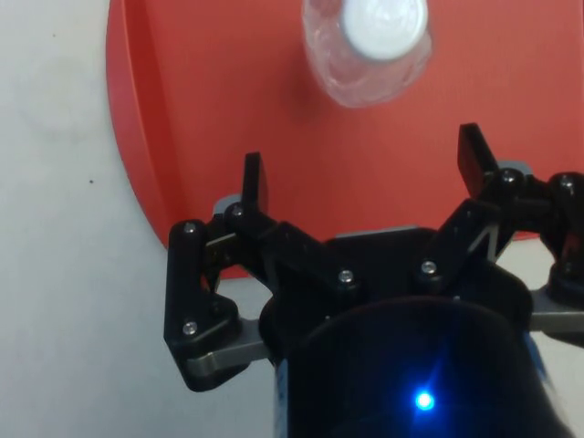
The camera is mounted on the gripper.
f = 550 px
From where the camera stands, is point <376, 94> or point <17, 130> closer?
Point <376, 94>
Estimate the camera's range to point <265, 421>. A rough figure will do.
About 509 mm
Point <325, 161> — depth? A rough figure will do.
About 449 mm
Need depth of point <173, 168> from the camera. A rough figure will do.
About 447 mm
